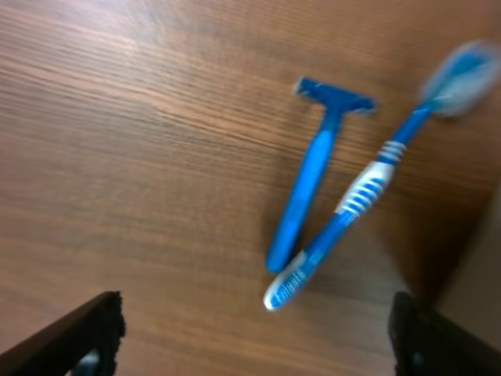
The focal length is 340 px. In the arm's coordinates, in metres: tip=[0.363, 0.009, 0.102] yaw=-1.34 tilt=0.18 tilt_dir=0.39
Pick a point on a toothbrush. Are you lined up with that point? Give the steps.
Toothbrush: at (367, 193)
Where the gripper would land: (263, 193)
Offset right in the picture ≈ 0.058 m
Offset up in the picture ≈ 0.006 m
Picture right, in the arm's axes = (cos(yaw), sin(yaw)) = (cos(-1.34), sin(-1.34)) = (0.229, -0.973)
Picture up, in the arm's axes = (-sin(yaw), cos(yaw)) = (0.973, 0.229)
Move = offset right * picture right + offset up * picture up = 0.058 * (0.229, -0.973) + 0.006 * (0.973, 0.229) = (0.019, -0.055) m
Target = tip + move = (0.363, 0.009) + (0.019, -0.055) = (0.382, -0.046) m
Length of the move = sqrt(0.019^2 + (-0.055)^2) = 0.058 m
Lined up (within 0.02 m)? 0.058 >= 0.02, so no
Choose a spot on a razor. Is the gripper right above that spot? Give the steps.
Razor: at (315, 178)
Where the gripper would land: (263, 193)
Offset right in the picture ≈ 0.029 m
Offset up in the picture ≈ 0.014 m
Picture right, in the arm's axes = (cos(yaw), sin(yaw)) = (cos(-1.34), sin(-1.34)) = (0.229, -0.973)
Picture up, in the arm's axes = (-sin(yaw), cos(yaw)) = (0.973, 0.229)
Move = offset right * picture right + offset up * picture up = 0.029 * (0.229, -0.973) + 0.014 * (0.973, 0.229) = (0.020, -0.025) m
Target = tip + move = (0.363, 0.009) + (0.020, -0.025) = (0.383, -0.016) m
Length of the move = sqrt(0.020^2 + (-0.025)^2) = 0.032 m
Lined up (within 0.02 m)? 0.032 >= 0.02, so no
